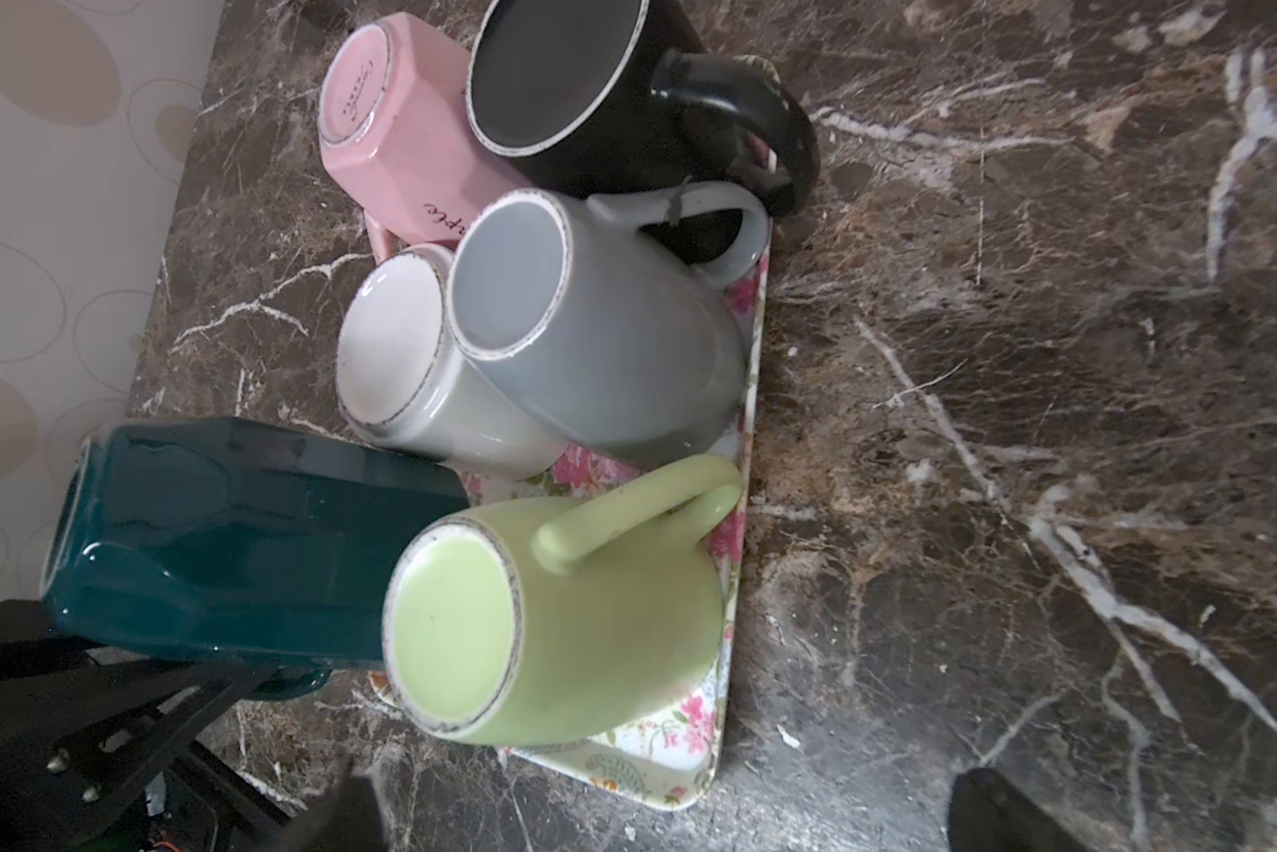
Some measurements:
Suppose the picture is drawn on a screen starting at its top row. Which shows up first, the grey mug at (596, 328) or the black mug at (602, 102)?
The black mug
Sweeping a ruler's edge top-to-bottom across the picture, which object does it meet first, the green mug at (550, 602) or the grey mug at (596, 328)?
The grey mug
